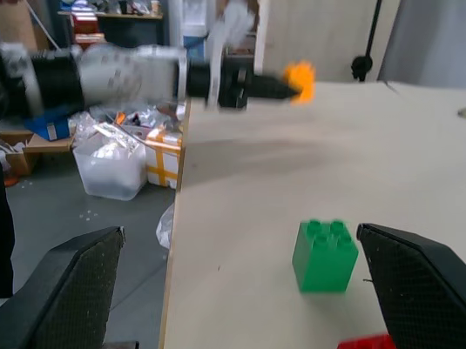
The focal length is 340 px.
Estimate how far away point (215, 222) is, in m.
0.307
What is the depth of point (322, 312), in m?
0.226
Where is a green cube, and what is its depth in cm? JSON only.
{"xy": [326, 251], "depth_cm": 22.2}
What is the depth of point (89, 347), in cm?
7.4
